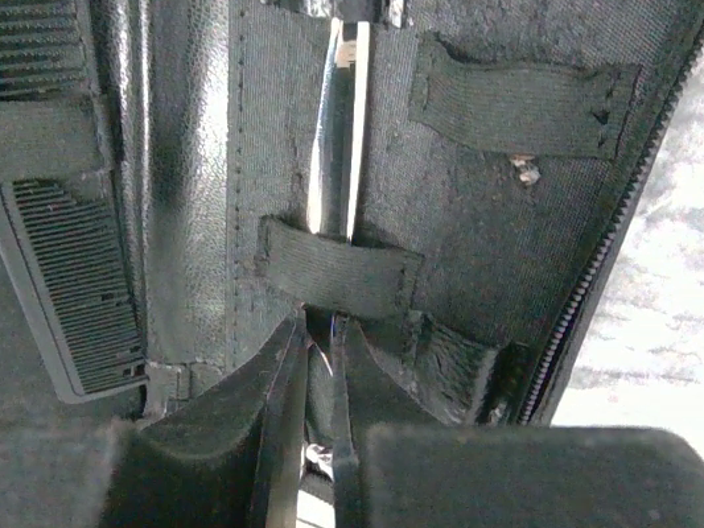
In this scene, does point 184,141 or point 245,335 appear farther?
point 245,335

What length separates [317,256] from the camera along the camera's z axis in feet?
0.455

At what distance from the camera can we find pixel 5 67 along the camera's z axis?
12.0 centimetres

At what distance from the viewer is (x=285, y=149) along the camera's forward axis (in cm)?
13.5

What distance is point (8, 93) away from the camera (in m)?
0.122

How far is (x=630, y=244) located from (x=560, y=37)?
49 millimetres

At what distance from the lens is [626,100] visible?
0.108 meters

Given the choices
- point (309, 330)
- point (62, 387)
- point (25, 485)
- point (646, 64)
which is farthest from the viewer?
point (62, 387)

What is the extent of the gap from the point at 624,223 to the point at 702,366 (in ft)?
0.154

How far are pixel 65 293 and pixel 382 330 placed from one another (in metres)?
0.087

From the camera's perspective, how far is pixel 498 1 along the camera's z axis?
0.108 meters

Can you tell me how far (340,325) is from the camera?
135 millimetres

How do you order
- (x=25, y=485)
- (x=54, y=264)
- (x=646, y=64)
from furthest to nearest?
(x=54, y=264) > (x=646, y=64) > (x=25, y=485)

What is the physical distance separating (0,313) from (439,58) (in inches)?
5.11

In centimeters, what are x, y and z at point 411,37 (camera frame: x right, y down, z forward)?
(1.2, -4.6, 11.6)

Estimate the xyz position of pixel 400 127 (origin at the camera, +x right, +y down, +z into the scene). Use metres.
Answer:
(0.011, -0.030, 0.125)

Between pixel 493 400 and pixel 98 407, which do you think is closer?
pixel 493 400

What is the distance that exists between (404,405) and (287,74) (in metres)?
0.079

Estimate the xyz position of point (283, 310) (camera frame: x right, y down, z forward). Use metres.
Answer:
(-0.019, 0.013, 0.159)

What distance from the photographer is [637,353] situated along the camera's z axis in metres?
0.140

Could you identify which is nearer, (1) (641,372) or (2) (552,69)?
(2) (552,69)

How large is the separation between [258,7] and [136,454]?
110 millimetres

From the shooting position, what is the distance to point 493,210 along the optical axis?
0.418ft
